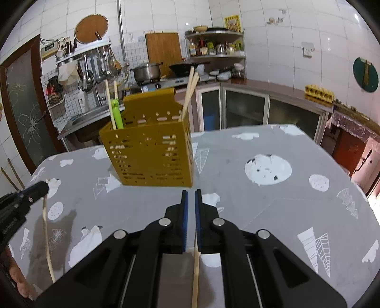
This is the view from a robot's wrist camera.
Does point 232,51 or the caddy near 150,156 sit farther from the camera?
Point 232,51
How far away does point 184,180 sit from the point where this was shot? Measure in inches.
Around 10.3 in
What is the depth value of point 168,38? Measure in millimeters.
Around 1309 mm
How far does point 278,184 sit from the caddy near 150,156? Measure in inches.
Around 9.5 in
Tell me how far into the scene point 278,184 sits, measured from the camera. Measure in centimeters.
Around 24.0 cm
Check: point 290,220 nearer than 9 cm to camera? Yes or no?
No
